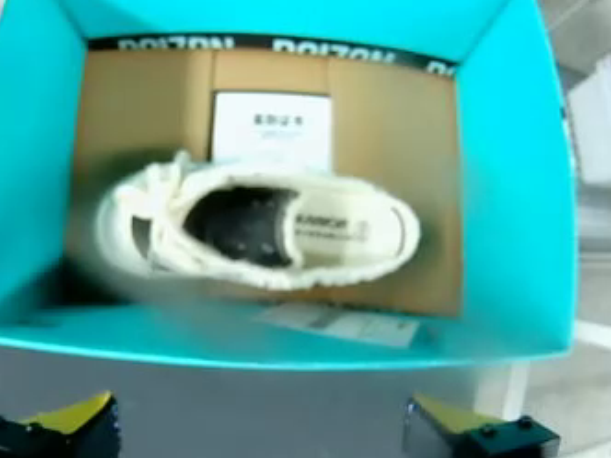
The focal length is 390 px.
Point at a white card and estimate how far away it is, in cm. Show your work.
Pixel: (258, 125)
Opposite edges: (214, 126), (330, 133)
Apparent size = sqrt((330 - 214)**2 + (133 - 126)**2) = 116 px
Actual size ~ 10.8 cm
Distance from the camera = focal length * actual size / apparent size = 390 * 10.8 / 116 = 36.3 cm
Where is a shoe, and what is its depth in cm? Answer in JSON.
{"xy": [267, 227], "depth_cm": 28.0}
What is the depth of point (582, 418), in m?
0.57
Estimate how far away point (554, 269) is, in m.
0.21
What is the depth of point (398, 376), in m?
0.35
